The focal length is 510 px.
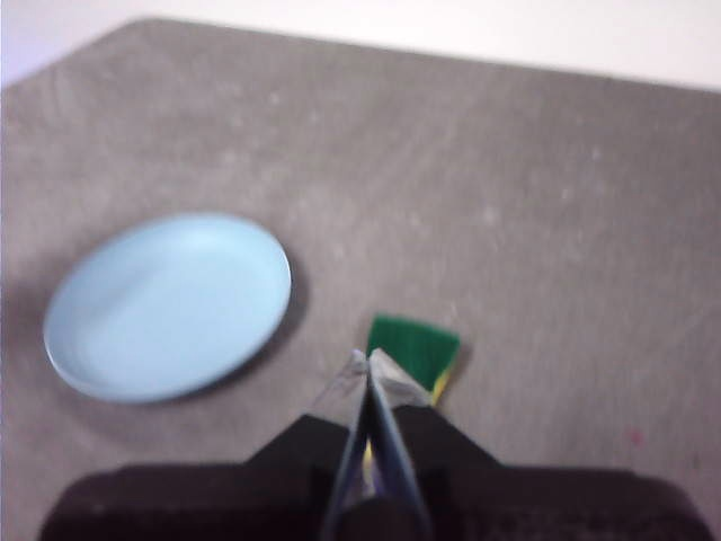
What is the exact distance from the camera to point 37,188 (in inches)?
23.15

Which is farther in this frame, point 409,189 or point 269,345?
point 409,189

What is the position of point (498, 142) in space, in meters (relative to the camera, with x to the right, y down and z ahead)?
(0.150, -0.148, 0.594)

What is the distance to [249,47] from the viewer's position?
2.706ft

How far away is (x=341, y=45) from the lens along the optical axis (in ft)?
2.659

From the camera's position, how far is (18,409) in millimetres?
392

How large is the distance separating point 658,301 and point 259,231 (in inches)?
13.89

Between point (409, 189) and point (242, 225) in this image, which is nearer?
point (242, 225)

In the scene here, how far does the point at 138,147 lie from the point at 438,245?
1.333 feet

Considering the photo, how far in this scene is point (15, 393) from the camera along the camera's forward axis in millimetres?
402

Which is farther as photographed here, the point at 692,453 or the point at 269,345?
the point at 269,345

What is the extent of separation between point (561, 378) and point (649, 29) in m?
0.491

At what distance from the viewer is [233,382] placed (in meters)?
0.397

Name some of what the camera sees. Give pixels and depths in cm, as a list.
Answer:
- plate (170, 301): 45.2 cm
- cloth (415, 346): 36.9 cm

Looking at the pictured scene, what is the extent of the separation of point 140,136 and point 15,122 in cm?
20.4

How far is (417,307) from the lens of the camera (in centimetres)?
43.6

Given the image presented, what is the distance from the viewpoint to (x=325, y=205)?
0.537m

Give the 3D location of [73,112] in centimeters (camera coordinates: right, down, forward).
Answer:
(-41.0, -21.8, 70.8)
